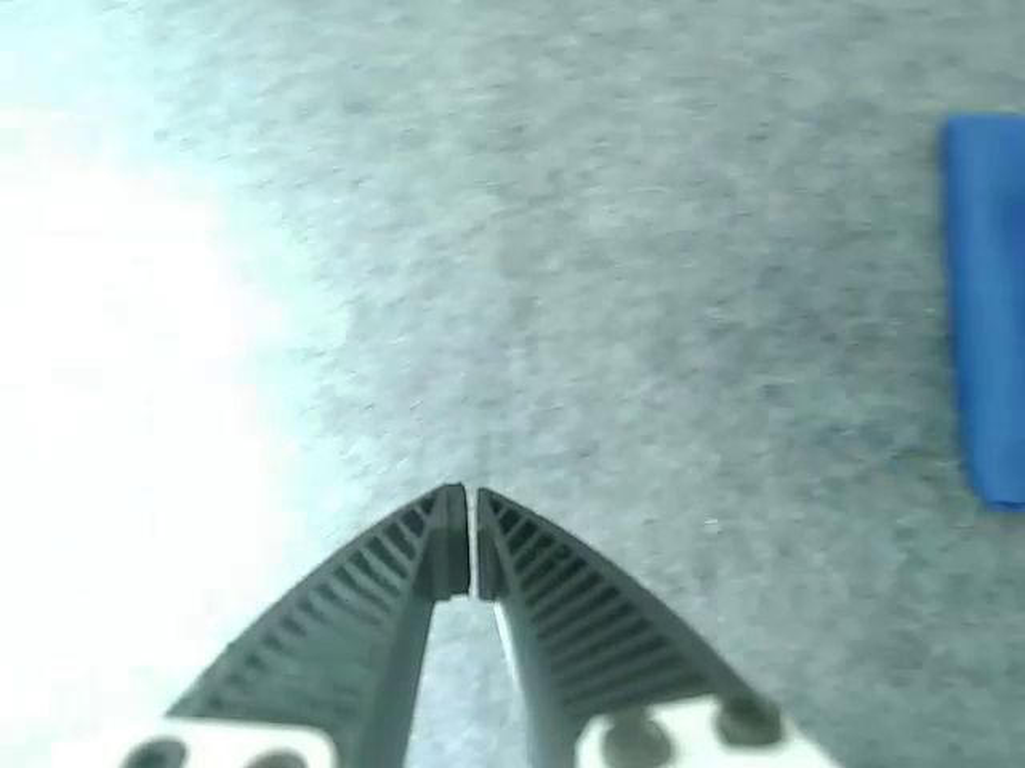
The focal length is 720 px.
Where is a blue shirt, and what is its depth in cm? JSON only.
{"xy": [984, 304], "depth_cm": 26.6}
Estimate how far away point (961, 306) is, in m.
0.274
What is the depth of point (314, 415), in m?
0.318
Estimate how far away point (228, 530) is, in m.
0.319
